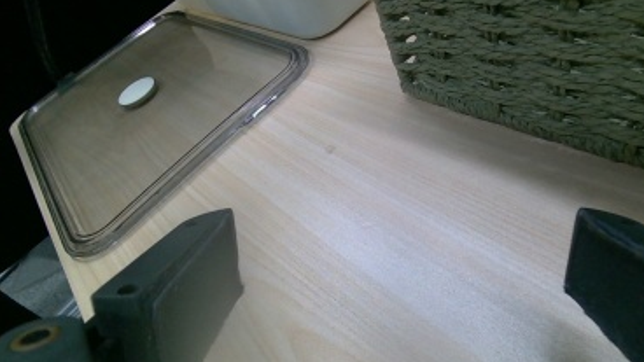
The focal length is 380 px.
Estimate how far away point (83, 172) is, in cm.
28.8
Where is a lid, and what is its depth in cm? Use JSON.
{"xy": [130, 125], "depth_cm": 31.0}
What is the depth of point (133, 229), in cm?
22.7
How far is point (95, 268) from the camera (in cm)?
21.7
